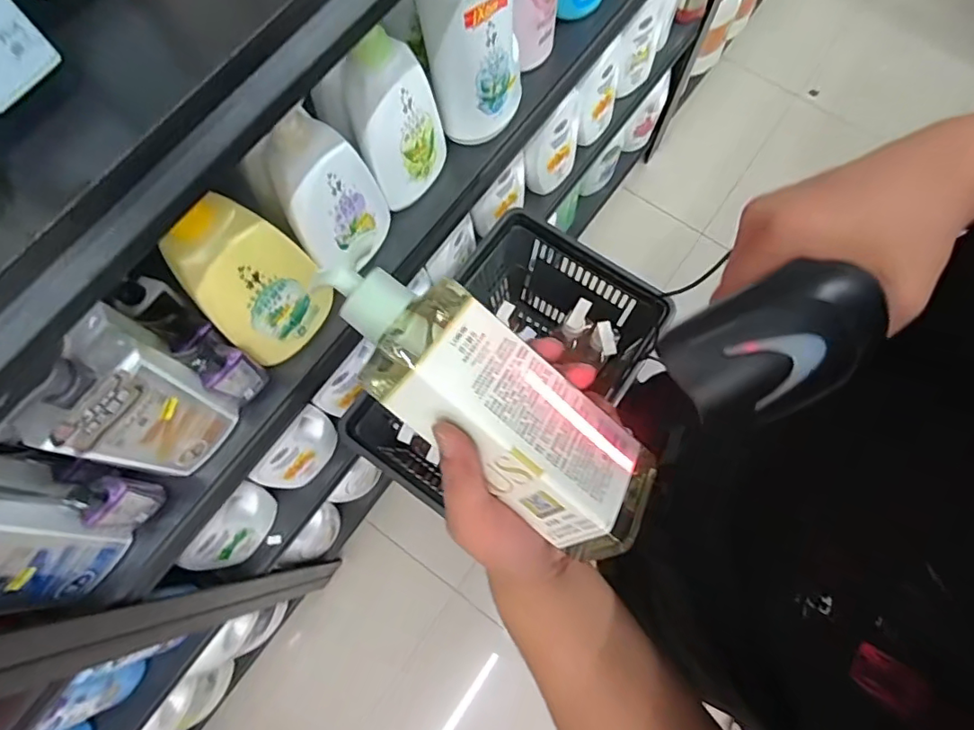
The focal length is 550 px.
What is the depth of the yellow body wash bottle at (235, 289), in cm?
51.6
